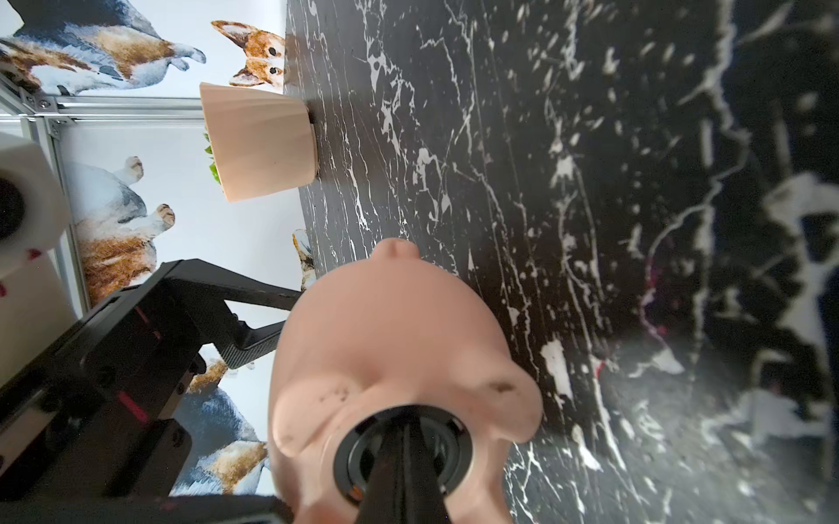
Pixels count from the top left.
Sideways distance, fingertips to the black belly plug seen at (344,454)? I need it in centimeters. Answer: From here, 1.8 cm left.
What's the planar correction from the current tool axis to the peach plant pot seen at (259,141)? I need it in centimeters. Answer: It's 18.0 cm left and 5.5 cm up.
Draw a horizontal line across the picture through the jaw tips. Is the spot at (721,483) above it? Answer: Nope.
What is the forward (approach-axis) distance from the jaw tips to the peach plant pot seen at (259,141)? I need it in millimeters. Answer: About 312 mm along the axis.
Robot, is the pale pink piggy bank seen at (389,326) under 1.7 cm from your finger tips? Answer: nope
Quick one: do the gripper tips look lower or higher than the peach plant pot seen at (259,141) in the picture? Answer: In the picture, the gripper tips appear lower than the peach plant pot seen at (259,141).
